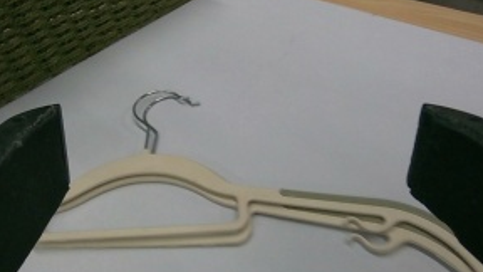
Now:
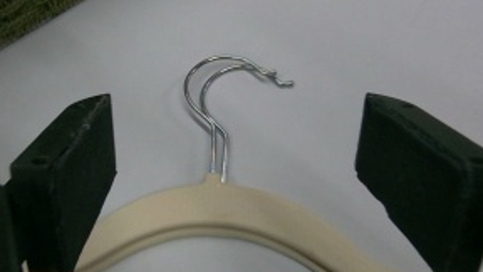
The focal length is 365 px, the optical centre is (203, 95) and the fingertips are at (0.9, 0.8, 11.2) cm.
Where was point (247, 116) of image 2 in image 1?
[170, 122]
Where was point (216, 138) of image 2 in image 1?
[149, 133]
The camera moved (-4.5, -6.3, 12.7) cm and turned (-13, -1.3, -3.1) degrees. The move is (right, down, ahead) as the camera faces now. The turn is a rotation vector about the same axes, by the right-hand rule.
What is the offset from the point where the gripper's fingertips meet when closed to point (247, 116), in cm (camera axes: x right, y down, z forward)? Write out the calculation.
Same point in image 1: (170, 122)
Lens distortion: small
Without the rotation = (170, 122) rotated by (13, 1.3, 3.1) degrees = (179, 37)
Parallax in y = 37 - 116 = -79 px
Pixels from centre = 37 - 95 = -58 px
Depth = (focal length × move down - pixels from centre × move ahead) / parallax = (365 × (-6.3) - (-58) × 12.7) / (-79) = (-2299.5 - (-736.6)) / (-79) = -1562.9 / (-79) = 19.8 cm
Right of the camera = (x - centre x) × depth / focal length = (247 - 203) × 19.8 / 365 = 2.4 cm
Down from the camera = (y - centre y) × depth / focal length = (116 - 95) × 19.8 / 365 = 1.1 cm
From the fingertips = (right, down, depth) - fingertips = (2.4, 1.1, 19.8) - (0.9, 0.8, 11.2) = (1.5, 0.3, 8.6) cm
Between the fingers? no
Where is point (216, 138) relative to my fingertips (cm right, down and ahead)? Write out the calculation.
Same point in image 1: (149, 133)
Lens distortion: small
Without the rotation = (149, 133) rotated by (13, 1.3, 3.1) degrees = (158, 47)
Parallax in y = 47 - 138 = -91 px
Pixels from centre = 47 - 95 = -48 px
Depth = (focal length × move down - pixels from centre × move ahead) / parallax = (365 × (-6.3) - (-48) × 12.7) / (-91) = (-2299.5 - (-609.6)) / (-91) = -1689.9 / (-91) = 18.6 cm
Right of the camera = (x - centre x) × depth / focal length = (216 - 203) × 18.6 / 365 = 0.7 cm
Down from the camera = (y - centre y) × depth / focal length = (138 - 95) × 18.6 / 365 = 2.2 cm
From the fingertips = (right, down, depth) - fingertips = (0.7, 2.2, 18.6) - (0.9, 0.8, 11.2) = (-0.2, 1.4, 7.4) cm
Between the fingers? no
